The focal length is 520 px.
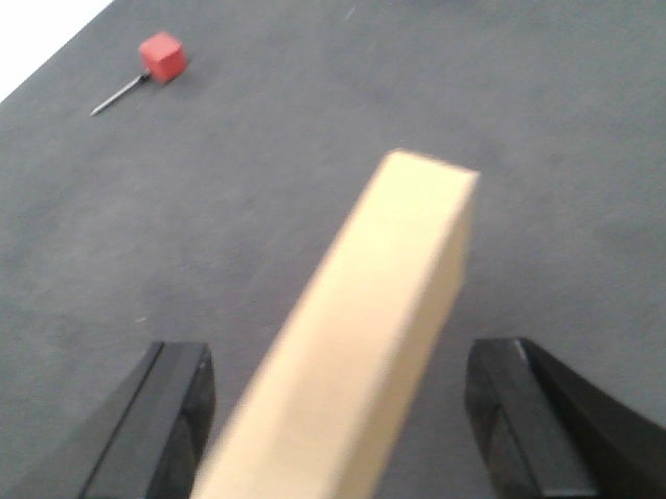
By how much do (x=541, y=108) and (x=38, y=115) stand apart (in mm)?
574

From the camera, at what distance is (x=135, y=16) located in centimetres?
70.9

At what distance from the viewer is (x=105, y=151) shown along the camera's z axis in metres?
0.570

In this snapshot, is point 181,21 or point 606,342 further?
point 181,21

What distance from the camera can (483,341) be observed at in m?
0.112

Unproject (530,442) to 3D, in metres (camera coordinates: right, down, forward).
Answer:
(0.032, 0.031, 0.086)

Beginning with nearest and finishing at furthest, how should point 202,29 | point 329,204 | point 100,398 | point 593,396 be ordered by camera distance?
point 593,396 → point 100,398 → point 329,204 → point 202,29

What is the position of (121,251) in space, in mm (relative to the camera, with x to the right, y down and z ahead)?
(-201, 1, 494)

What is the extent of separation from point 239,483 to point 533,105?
0.446 m

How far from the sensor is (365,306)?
27.0cm

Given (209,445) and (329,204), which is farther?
(329,204)

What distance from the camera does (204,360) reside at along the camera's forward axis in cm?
10.8

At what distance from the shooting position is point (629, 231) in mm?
432

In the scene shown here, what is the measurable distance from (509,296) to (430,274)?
0.165 meters

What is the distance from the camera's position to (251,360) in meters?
0.418

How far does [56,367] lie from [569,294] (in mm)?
421

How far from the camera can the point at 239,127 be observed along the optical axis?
0.560 meters

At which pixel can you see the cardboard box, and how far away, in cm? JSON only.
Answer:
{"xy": [366, 343], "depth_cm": 26.0}
